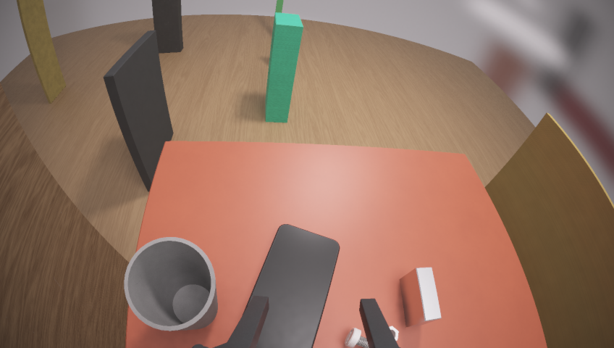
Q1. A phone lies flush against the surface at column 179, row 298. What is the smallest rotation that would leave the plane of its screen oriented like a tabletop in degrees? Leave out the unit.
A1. 0

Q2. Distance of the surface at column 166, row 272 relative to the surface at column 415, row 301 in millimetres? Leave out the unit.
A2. 227

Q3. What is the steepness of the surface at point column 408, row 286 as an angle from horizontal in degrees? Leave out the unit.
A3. 90

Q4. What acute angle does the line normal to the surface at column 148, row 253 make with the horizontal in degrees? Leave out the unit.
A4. 8

